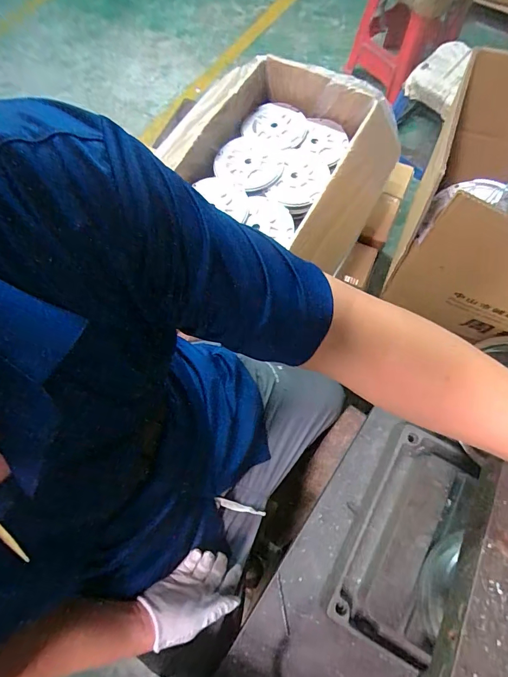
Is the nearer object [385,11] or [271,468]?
[271,468]

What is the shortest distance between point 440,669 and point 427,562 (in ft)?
0.804

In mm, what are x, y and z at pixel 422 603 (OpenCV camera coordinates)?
(223, 350, 500)

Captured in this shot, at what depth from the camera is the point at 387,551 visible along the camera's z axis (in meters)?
0.533

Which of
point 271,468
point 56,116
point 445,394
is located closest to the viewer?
point 56,116

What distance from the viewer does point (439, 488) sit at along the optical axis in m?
0.555

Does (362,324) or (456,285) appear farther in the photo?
(456,285)

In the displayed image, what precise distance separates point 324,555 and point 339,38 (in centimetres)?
223.0

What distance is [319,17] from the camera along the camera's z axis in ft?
6.284

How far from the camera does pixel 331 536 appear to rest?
0.600 meters

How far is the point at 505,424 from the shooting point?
10.78 inches

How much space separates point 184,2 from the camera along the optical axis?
196.5cm

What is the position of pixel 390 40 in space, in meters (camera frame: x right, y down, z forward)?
(0.577, -1.262, 1.605)

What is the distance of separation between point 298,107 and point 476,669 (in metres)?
0.922

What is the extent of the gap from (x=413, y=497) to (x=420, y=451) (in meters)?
0.081

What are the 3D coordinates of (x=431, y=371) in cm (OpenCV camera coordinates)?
(13.6, 2.5, 28.9)

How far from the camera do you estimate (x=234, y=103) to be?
0.736 m

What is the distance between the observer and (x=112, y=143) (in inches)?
8.64

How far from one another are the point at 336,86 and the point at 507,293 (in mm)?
516

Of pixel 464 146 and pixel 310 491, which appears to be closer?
pixel 464 146

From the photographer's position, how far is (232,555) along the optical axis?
1.972ft

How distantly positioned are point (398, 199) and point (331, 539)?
734 mm

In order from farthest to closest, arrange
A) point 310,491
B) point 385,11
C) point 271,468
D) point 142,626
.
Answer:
point 385,11 > point 310,491 > point 271,468 > point 142,626
